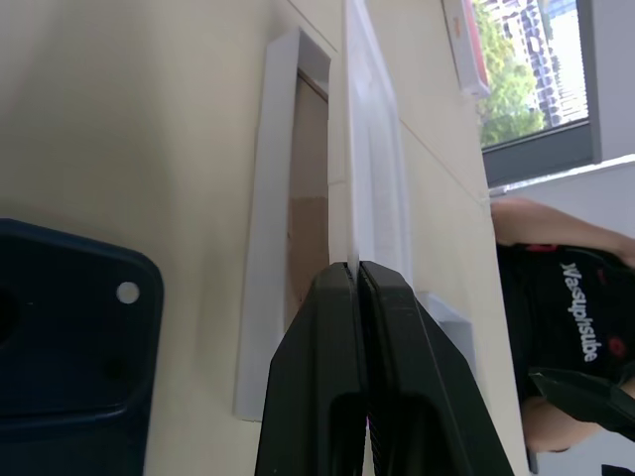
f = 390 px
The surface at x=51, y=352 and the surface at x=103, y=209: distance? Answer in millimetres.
42
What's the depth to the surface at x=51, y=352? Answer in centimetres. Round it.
9
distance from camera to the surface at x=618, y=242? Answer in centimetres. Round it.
84
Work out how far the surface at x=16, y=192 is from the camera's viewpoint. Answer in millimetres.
96
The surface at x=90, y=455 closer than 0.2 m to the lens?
yes
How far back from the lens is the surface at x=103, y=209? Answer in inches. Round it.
4
